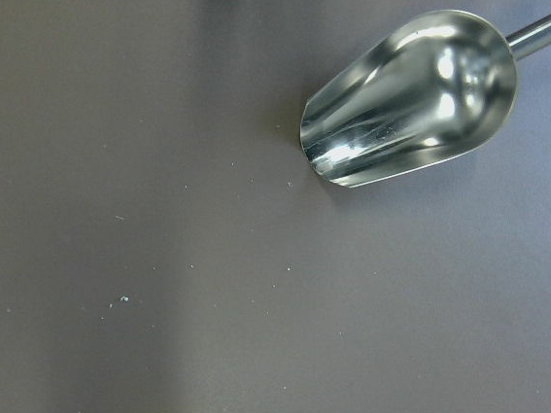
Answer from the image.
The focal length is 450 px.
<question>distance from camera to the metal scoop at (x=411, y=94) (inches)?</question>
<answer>12.2 inches.</answer>
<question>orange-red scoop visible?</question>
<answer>No.</answer>
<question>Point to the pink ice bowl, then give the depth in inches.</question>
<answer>There isn't a pink ice bowl in this view.</answer>
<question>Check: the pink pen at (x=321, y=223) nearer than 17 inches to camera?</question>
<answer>I don't see any pink pen in this image.</answer>
